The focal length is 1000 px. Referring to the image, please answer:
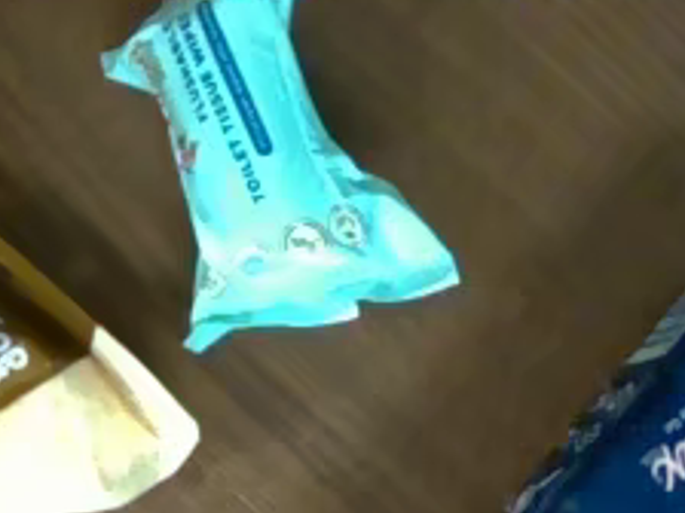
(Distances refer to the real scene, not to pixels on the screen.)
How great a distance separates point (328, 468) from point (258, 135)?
110mm

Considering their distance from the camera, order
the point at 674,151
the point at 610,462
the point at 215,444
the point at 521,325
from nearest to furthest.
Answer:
1. the point at 610,462
2. the point at 215,444
3. the point at 521,325
4. the point at 674,151

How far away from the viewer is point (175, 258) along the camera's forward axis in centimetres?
32.6

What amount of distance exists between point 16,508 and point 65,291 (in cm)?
7.3

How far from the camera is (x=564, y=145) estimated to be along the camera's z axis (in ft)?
1.169

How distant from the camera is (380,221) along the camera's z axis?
0.944ft

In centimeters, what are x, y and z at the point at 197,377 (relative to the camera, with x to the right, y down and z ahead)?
(-4.7, 3.9, 31.9)

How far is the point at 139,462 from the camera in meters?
0.287

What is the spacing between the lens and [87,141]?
1.081 ft

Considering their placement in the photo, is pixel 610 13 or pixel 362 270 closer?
pixel 362 270

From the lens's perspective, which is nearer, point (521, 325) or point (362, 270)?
point (362, 270)

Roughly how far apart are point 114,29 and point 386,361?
0.143 m

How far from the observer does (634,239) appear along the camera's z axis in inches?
13.91

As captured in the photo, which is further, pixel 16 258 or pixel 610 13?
pixel 610 13

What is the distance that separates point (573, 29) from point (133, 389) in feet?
0.665

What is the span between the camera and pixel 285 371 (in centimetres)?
32.4

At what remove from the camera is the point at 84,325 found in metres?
0.291

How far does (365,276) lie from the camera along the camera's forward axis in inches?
11.41

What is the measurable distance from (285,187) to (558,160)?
116 millimetres

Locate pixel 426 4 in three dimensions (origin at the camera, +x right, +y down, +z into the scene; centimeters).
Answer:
(2.9, -8.7, 35.9)

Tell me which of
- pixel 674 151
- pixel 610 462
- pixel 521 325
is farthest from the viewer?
pixel 674 151

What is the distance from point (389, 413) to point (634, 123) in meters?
0.137

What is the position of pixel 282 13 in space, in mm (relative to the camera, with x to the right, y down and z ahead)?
(-17, -69, 295)
